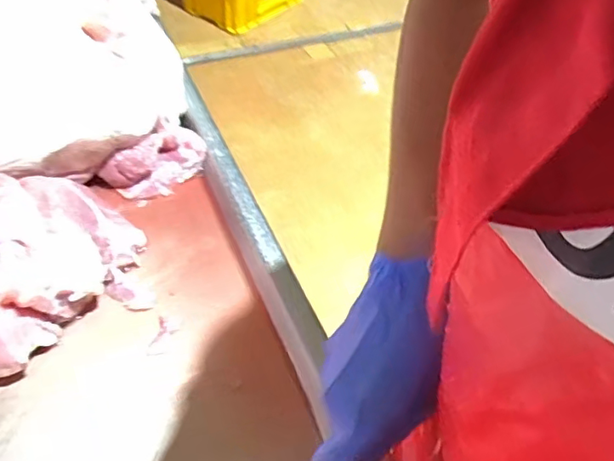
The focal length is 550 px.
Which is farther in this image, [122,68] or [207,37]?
[207,37]

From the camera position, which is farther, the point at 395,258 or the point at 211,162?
the point at 211,162

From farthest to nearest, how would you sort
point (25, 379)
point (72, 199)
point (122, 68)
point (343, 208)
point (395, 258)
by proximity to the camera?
point (343, 208) > point (122, 68) > point (72, 199) > point (25, 379) > point (395, 258)

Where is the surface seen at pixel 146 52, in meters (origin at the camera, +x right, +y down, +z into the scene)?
(-0.193, -0.215, 0.663)

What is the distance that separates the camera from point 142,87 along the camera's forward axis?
685 mm

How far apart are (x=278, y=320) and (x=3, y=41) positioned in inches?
17.67

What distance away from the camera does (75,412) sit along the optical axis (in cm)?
46.8

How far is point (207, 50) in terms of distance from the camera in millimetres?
2364

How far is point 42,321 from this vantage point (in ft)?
1.643

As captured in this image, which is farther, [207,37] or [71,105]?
[207,37]

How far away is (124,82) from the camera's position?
670mm

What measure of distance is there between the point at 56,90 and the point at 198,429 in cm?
43.3

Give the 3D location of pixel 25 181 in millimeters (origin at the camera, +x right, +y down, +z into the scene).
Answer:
(-283, -49, 553)

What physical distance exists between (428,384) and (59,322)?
0.352 meters

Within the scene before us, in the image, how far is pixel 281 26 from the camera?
247.6cm

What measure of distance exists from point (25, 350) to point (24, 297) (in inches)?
1.82

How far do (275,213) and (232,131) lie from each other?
437 millimetres

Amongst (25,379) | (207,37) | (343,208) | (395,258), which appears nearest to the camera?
(395,258)

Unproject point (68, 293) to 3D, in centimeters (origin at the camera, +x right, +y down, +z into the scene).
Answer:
(-21.9, 5.7, 50.5)

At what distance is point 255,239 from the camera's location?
59.0 cm

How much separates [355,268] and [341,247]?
8.0cm

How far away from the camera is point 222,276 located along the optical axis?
1.901 ft

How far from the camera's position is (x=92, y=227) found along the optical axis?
21.32 inches
